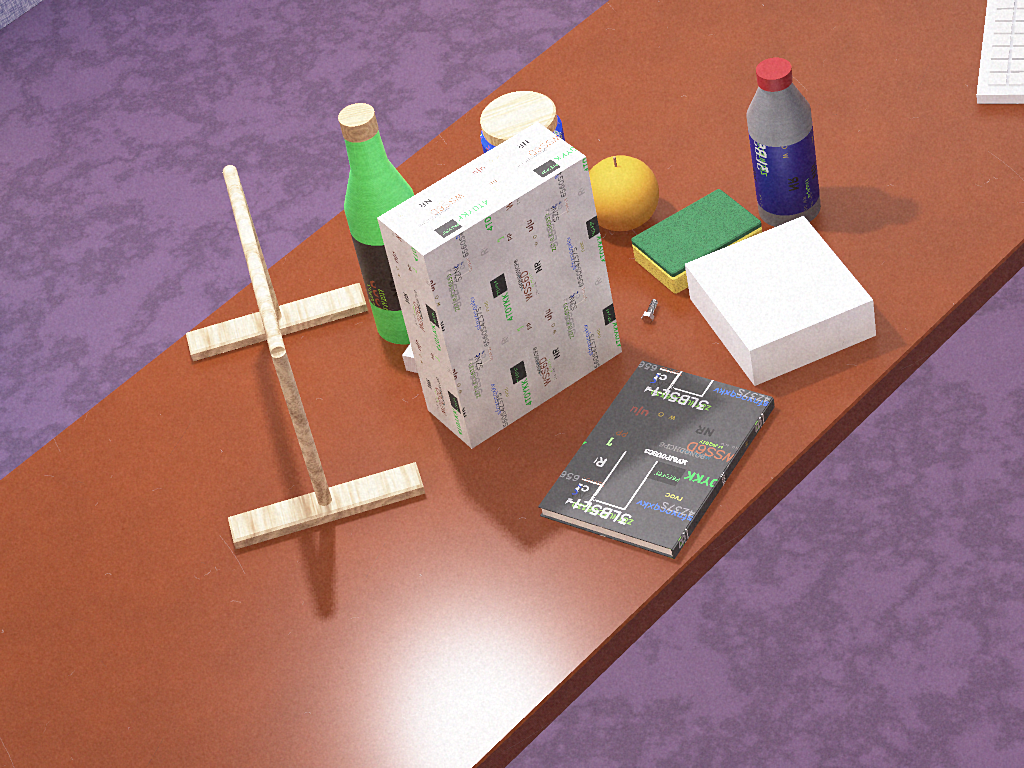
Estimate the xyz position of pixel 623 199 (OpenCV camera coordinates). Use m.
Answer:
(0.097, -0.161, 2.206)

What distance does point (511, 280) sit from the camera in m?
2.011

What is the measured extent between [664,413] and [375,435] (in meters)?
0.246

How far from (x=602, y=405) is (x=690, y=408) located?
0.260 ft

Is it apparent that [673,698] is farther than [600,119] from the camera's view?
Yes

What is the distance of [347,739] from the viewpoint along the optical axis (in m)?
1.888

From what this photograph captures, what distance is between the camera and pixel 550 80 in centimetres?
242.5

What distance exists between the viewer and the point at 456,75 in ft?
12.541

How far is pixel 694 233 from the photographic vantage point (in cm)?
219.2

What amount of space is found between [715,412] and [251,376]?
0.417 metres

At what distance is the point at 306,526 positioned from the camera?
6.717ft

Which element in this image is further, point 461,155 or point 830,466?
point 830,466

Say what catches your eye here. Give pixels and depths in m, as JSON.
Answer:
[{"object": "box", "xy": [780, 300], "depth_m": 2.091}]

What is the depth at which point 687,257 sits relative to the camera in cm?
217.1

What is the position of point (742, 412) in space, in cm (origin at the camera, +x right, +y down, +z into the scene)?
(18.7, 2.3, 204.8)

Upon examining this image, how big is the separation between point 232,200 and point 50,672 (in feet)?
1.347

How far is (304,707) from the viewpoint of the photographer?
191.7 centimetres
